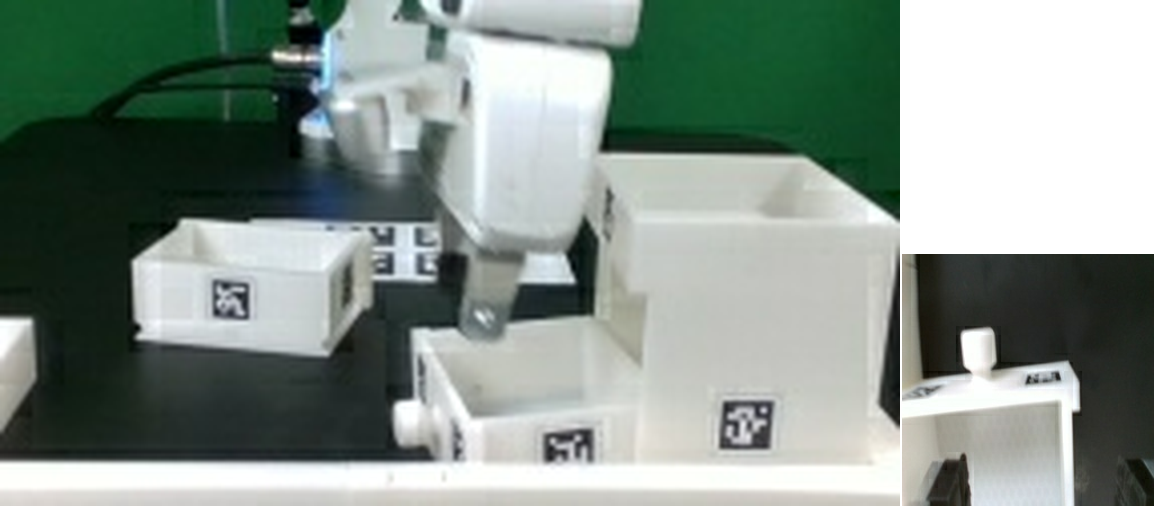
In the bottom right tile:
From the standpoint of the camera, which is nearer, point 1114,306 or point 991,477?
point 1114,306

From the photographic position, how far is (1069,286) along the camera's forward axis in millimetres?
128

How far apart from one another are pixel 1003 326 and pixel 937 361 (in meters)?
0.06

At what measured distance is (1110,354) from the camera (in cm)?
13.2

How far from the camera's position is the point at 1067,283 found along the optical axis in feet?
0.42

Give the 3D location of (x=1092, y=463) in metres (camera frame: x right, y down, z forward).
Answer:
(0.051, 0.039, 0.145)

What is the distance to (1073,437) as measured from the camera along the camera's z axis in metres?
0.14

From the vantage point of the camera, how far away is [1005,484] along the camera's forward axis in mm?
151

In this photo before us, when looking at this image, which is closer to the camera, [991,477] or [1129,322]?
[1129,322]

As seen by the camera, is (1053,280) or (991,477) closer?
(1053,280)

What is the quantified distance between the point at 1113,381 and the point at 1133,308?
3.2 cm

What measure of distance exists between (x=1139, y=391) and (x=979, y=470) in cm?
13.2

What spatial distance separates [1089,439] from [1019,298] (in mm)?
83

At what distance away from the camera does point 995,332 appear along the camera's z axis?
0.14 m

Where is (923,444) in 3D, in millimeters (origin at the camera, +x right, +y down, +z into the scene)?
(-82, 29, 137)

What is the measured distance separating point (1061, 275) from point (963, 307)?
0.07 m

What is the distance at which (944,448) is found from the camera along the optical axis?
149 mm

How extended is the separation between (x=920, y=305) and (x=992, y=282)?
0.06m

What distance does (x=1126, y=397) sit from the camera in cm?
13.5

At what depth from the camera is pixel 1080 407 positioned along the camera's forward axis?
13.9 centimetres

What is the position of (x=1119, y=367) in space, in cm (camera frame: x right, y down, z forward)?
(6.7, -0.5, 13.3)
